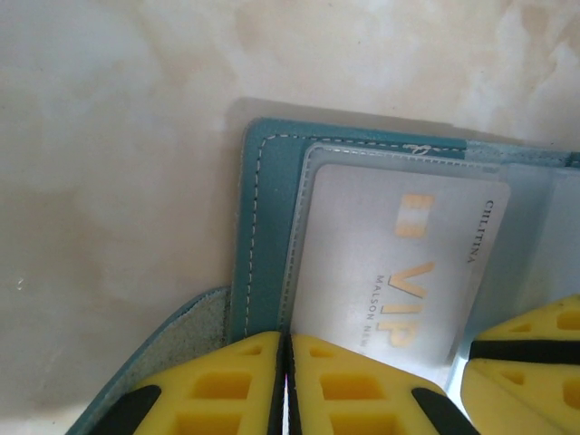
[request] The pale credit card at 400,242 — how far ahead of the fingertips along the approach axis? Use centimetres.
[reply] 0.9 cm
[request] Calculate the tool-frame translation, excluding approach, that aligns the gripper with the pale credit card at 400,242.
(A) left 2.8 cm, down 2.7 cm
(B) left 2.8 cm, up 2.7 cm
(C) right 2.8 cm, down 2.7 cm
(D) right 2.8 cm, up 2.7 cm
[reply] (D)
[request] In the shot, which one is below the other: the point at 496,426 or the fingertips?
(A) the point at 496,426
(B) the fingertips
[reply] (A)
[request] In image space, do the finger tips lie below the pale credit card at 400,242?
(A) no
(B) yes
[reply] (B)
